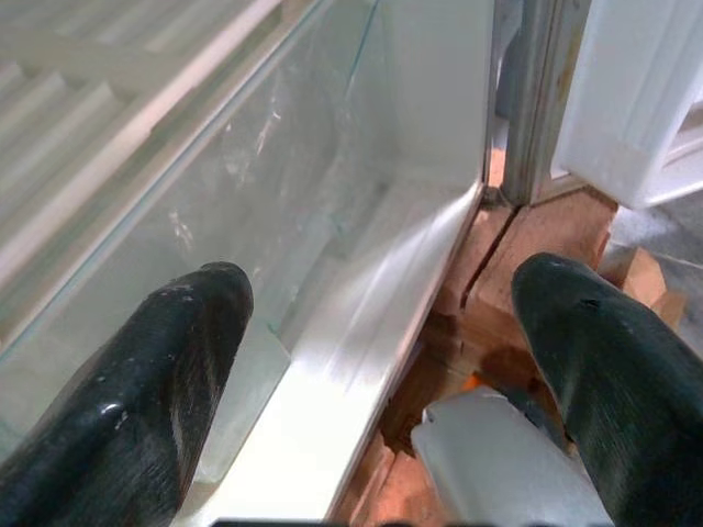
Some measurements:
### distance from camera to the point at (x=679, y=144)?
29.4 cm.

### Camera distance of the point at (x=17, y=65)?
20.1 cm.

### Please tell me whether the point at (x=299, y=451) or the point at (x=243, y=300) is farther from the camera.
The point at (x=299, y=451).

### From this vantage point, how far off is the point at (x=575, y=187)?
43.1 cm.

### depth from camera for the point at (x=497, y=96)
34.7 cm.

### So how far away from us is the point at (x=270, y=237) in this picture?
31.1 cm.

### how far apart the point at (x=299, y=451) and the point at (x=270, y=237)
15.7 cm.

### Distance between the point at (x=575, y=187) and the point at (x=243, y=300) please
42.0 cm.

